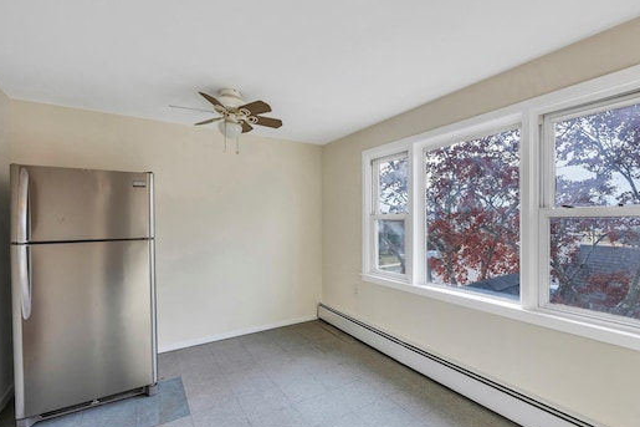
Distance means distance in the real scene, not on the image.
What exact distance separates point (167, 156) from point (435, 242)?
9.50 feet

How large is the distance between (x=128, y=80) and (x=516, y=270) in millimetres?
3201

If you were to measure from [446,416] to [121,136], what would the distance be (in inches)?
148

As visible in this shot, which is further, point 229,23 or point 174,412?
point 174,412

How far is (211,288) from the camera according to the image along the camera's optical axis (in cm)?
355

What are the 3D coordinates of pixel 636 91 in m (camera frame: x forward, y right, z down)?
(1.53, 1.72, -0.66)

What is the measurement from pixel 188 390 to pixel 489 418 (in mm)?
2324

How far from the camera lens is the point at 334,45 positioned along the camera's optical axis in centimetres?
184

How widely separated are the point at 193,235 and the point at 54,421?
179 centimetres

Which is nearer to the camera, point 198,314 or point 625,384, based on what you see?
point 625,384

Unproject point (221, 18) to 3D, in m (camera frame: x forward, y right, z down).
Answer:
(1.64, -0.50, -1.01)

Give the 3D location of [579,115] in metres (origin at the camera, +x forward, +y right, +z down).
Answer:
(1.76, 1.60, -0.60)

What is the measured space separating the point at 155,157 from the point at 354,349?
292 centimetres

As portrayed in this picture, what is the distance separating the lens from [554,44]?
1.73m

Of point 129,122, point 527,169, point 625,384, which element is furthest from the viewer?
point 129,122

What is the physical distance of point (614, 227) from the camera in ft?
5.26

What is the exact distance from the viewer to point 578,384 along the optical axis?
5.35 feet

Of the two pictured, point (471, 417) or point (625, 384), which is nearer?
point (625, 384)

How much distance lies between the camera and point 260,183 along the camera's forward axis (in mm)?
3855

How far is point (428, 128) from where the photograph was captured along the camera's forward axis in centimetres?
269

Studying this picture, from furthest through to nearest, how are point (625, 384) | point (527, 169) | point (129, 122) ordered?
point (129, 122) > point (527, 169) > point (625, 384)

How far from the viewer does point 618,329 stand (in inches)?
60.1

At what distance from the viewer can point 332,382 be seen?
8.39 ft
